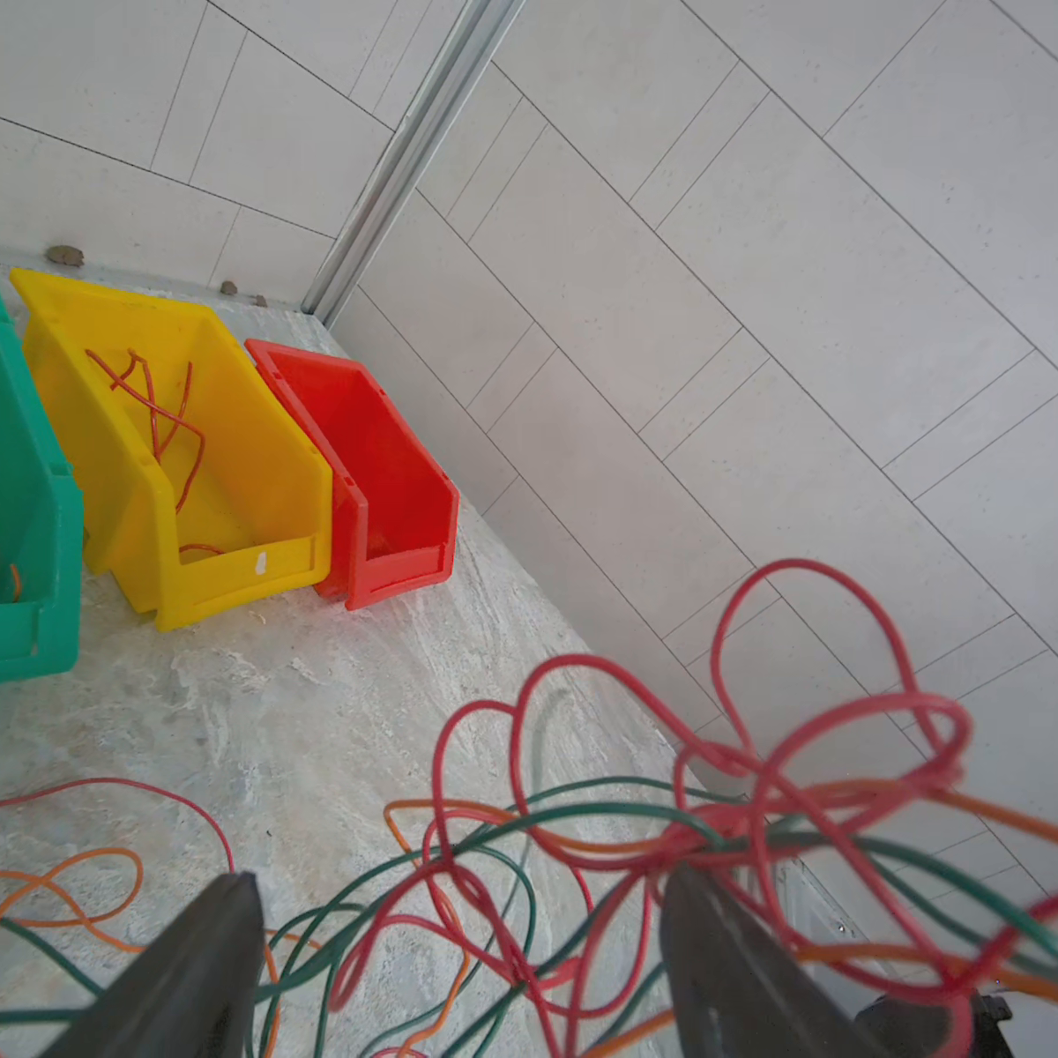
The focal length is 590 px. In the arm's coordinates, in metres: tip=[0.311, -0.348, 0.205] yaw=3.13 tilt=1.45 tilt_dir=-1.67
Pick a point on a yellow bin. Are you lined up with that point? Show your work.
Yellow bin: pixel (93, 317)
Going straight down, the gripper lands: below the image
Offset right in the image ≈ -0.168 m
Offset up in the image ≈ 0.282 m
Image right, in the arm's axes = (cos(yaw), sin(yaw)) = (cos(3.13), sin(3.13)) = (-1.000, 0.012)
Image up, in the arm's axes = (-sin(yaw), cos(yaw)) = (-0.012, -1.000)
Move = offset right * image right + offset up * image up = -0.168 * (-1.000, 0.012) + 0.282 * (-0.012, -1.000) = (0.165, -0.284) m
Goal = tip + move = (0.311, -0.348) + (0.165, -0.284) = (0.476, -0.632) m
Distance to move = sqrt(0.165^2 + (-0.284)^2) = 0.328 m
Lined up (within 0.02 m)? 0.328 >= 0.02, so no
